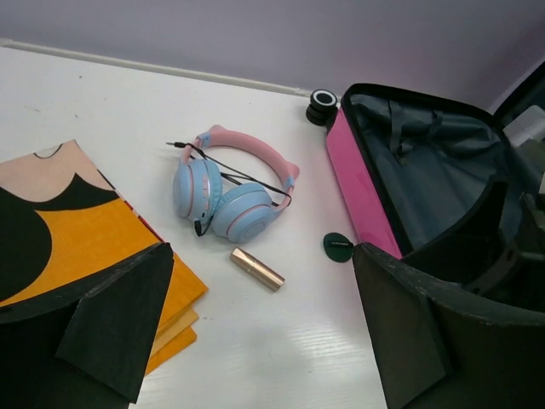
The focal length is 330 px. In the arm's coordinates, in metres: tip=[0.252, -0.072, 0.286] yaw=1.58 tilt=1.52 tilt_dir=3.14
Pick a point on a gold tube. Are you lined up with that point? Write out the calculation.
Gold tube: pixel (244, 260)
Going straight down, the gripper lands at: (190, 367)
Gap right in the image ≈ 0.050 m
Gap up in the image ≈ 0.130 m
Image right, in the arm's axes = (cos(yaw), sin(yaw)) = (cos(1.58), sin(1.58)) = (-0.009, 1.000)
Image up, in the arm's axes = (-sin(yaw), cos(yaw)) = (-1.000, -0.009)
Move = gap right · image right + gap up · image up = 0.050 · (-0.009, 1.000) + 0.130 · (-1.000, -0.009) = (-0.130, 0.049) m
Goal = tip + move = (0.252, -0.072) + (-0.130, 0.049) = (0.122, -0.023) m
Length of the move = √((-0.130)² + 0.049²) = 0.139 m
Lined up (within 0.02 m)? 0.139 ≥ 0.02, so no
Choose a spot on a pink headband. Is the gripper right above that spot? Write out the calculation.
Pink headband: pixel (218, 136)
Going straight down, the gripper lands at: (190, 367)
Gap right in the image ≈ -0.007 m (measured in the arm's xy plane; from this camera angle, the point appears right of the landing spot)
Gap up in the image ≈ 0.340 m
Image right, in the arm's axes = (cos(yaw), sin(yaw)) = (cos(1.58), sin(1.58)) = (-0.009, 1.000)
Image up, in the arm's axes = (-sin(yaw), cos(yaw)) = (-1.000, -0.009)
Move = gap right · image right + gap up · image up = -0.007 · (-0.009, 1.000) + 0.340 · (-1.000, -0.009) = (-0.340, -0.010) m
Goal = tip + move = (0.252, -0.072) + (-0.340, -0.010) = (-0.088, -0.082) m
Length of the move = √((-0.340)² + (-0.010)²) = 0.340 m
Lined up (within 0.02 m)? 0.340 ≥ 0.02, so no
